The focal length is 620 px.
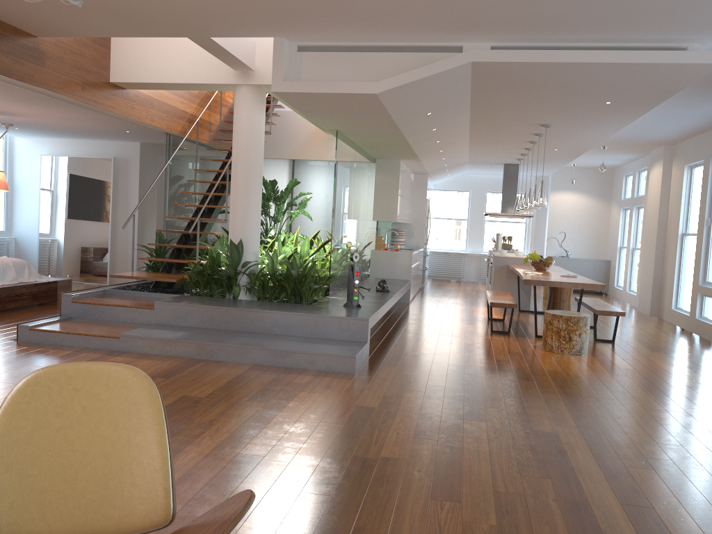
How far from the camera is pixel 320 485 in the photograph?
286 centimetres

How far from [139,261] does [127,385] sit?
8.79 m

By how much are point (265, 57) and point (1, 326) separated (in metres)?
3.79

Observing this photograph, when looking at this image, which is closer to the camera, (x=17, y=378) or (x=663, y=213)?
(x=17, y=378)

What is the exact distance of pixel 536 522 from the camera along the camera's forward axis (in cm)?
261

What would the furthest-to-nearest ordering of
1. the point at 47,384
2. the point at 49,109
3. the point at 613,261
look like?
the point at 613,261 > the point at 49,109 > the point at 47,384

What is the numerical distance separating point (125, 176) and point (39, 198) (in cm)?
155

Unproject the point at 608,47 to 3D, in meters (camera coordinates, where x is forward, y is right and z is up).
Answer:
(4.78, 1.96, 1.70)

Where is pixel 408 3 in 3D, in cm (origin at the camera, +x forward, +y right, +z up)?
(412, 35, 176)

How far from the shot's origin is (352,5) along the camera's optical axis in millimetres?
4227

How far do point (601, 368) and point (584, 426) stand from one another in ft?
6.48

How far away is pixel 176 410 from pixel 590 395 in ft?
10.0

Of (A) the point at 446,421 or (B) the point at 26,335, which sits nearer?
(A) the point at 446,421

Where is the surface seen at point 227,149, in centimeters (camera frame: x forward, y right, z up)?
(878, -184, 167)

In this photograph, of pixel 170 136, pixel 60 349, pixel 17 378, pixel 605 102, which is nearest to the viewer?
pixel 17 378

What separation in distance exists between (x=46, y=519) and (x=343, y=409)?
2.47m

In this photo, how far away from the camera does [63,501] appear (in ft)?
5.76

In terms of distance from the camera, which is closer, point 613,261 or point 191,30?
point 191,30

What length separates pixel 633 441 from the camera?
372cm

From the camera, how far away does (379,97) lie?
5100 mm

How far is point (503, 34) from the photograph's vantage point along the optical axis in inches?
184

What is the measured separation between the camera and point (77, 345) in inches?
214

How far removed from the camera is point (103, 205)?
33.0ft
